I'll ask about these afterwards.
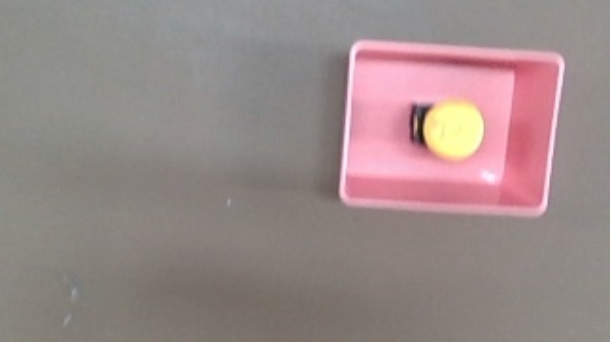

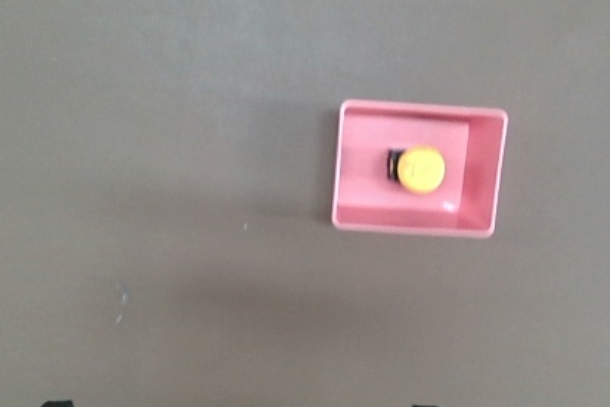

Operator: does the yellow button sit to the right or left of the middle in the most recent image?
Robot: right
